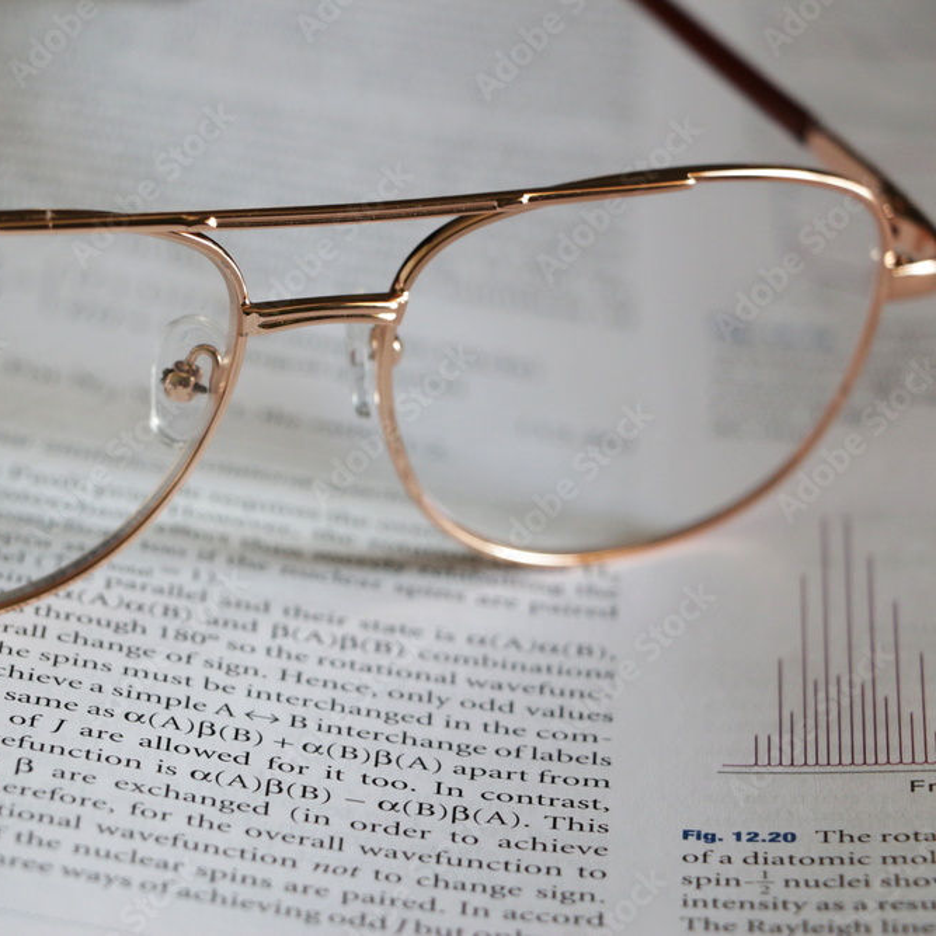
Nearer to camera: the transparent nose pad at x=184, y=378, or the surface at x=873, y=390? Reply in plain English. I'd say the transparent nose pad at x=184, y=378.
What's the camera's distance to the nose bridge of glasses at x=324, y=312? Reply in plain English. The nose bridge of glasses at x=324, y=312 sits about 6.9 inches away.
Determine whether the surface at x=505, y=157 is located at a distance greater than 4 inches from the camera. yep
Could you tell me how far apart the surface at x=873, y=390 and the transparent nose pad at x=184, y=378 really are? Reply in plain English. Straight line: 3.3 inches.
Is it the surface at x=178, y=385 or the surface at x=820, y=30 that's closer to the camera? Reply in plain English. Should be the surface at x=178, y=385.
